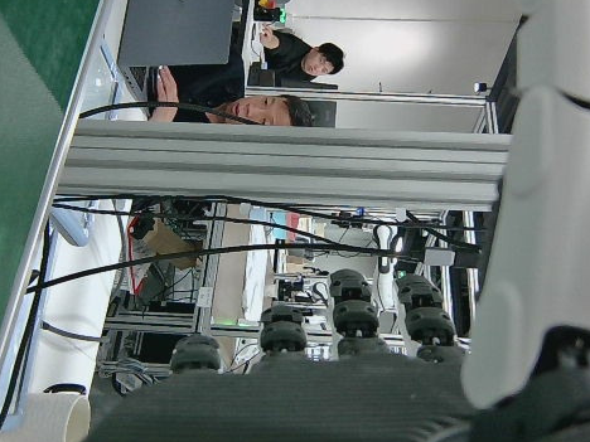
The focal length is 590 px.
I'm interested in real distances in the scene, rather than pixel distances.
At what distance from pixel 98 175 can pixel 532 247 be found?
0.461 m

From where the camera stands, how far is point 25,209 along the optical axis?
0.290 metres

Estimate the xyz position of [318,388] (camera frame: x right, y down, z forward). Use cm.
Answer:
(0.4, 2.7, 9.4)

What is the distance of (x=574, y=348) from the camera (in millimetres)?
68

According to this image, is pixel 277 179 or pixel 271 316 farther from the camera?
pixel 277 179

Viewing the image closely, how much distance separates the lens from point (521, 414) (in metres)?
0.069

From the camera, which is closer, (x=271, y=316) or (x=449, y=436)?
(x=449, y=436)

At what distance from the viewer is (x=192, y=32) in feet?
3.762

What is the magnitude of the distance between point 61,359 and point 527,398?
40.29 inches

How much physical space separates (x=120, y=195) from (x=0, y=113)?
9.27 inches

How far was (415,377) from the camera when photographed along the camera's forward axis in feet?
0.316

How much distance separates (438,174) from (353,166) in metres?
0.069

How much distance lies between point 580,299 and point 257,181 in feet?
1.380

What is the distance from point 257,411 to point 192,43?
3.716ft

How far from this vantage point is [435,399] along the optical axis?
8.9 centimetres

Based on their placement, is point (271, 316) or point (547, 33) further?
point (271, 316)

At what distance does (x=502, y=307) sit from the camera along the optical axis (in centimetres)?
7.4

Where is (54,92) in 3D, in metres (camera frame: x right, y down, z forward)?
(-0.129, -0.069, 0.314)

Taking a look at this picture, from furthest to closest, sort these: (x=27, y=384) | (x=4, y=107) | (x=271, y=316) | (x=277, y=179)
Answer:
(x=27, y=384)
(x=277, y=179)
(x=4, y=107)
(x=271, y=316)

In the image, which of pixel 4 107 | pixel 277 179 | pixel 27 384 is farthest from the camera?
pixel 27 384

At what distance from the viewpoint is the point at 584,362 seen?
0.219 ft

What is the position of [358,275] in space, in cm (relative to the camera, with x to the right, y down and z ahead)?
(2.6, 2.2, 24.4)

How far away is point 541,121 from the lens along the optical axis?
74 mm
